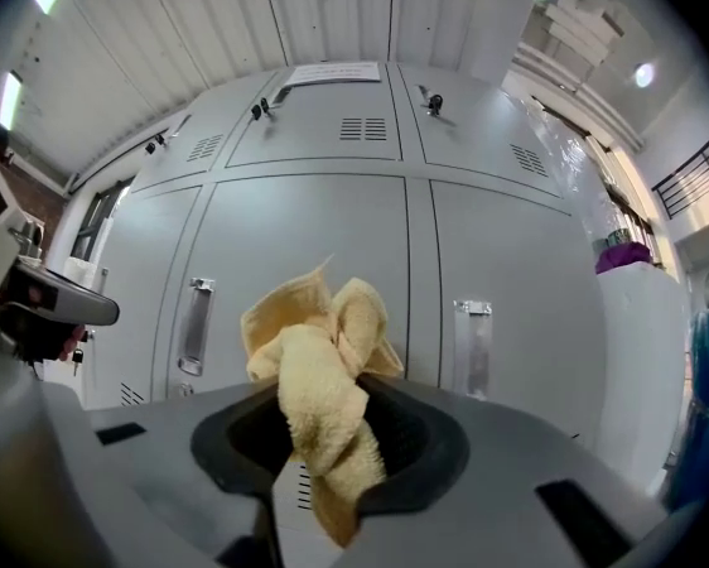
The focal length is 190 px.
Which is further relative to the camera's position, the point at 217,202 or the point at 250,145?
the point at 250,145

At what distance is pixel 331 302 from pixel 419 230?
0.441 feet

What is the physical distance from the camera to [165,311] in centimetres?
16.9

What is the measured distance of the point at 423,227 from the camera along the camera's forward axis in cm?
19.2

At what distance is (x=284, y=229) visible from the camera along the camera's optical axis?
0.192 meters

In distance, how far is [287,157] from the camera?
22.1cm

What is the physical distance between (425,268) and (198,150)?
1.400 ft

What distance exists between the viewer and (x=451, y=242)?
18.8 centimetres

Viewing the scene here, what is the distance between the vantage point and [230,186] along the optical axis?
0.211 meters

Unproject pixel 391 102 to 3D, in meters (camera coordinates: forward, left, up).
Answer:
(0.257, -0.074, 0.317)

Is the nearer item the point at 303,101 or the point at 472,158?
the point at 472,158

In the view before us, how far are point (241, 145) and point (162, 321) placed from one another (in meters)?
0.288

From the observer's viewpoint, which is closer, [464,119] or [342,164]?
[342,164]

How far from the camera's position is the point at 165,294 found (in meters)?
0.174

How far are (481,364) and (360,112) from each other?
0.379m

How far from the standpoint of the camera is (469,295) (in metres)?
0.174

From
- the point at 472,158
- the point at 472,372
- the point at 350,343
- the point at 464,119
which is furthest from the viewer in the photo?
the point at 464,119

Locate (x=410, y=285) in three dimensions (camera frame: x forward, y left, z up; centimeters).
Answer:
(17.7, -5.3, -0.2)

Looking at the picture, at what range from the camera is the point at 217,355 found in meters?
0.160

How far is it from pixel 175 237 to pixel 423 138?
381mm

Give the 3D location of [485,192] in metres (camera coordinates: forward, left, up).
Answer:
(0.206, -0.168, 0.113)

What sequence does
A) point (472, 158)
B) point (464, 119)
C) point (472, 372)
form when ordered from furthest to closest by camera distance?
point (464, 119), point (472, 158), point (472, 372)

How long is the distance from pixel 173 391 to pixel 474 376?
1.047ft
